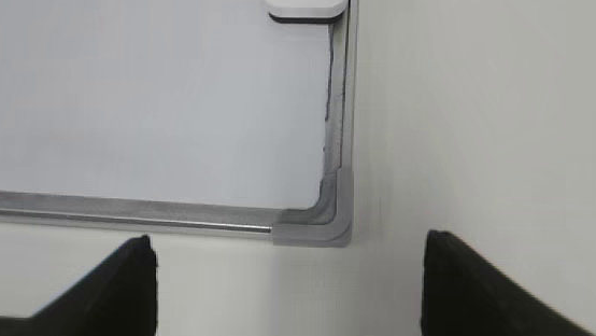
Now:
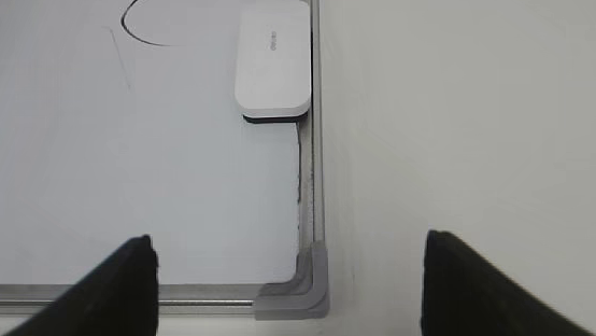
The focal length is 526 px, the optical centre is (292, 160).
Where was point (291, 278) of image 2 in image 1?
[312, 205]
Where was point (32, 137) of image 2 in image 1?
[35, 25]
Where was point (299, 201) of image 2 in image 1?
[327, 119]
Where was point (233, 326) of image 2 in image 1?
[250, 250]
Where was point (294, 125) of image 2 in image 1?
[326, 27]
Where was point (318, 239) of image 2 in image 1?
[345, 164]
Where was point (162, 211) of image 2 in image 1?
[177, 120]
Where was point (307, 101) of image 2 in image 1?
[343, 1]
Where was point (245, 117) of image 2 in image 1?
[271, 16]
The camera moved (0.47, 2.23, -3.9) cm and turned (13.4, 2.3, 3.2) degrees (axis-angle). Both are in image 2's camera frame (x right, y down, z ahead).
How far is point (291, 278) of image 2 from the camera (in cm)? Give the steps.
In image 1: (312, 205)
Lens distortion: small
With the camera's turn undone = (312, 205) rotated by (-13.4, -2.3, -3.2) degrees = (297, 333)
Disparity in y = 333 - 278 = 55 px
Pixels from centre = 333 - 160 = 173 px
Depth = (focal length × move down - pixels from centre × move ahead) / disparity = (526 × 2.23 - 173 × (-3.9)) / 55 = (1172.98 - (-674.7)) / 55 = 1847.68 / 55 = 33.6 cm
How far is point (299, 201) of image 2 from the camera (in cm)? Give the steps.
In image 1: (327, 119)
Lens distortion: small
With the camera's turn undone = (327, 119) rotated by (-13.4, -2.3, -3.2) degrees = (307, 241)
Disparity in y = 241 - 201 = 40 px
Pixels from centre = 241 - 160 = 81 px
Depth = (focal length × move down - pixels from centre × move ahead) / disparity = (526 × 2.23 - 81 × (-3.9)) / 40 = (1172.98 - (-315.9)) / 40 = 1488.88 / 40 = 37.2 cm
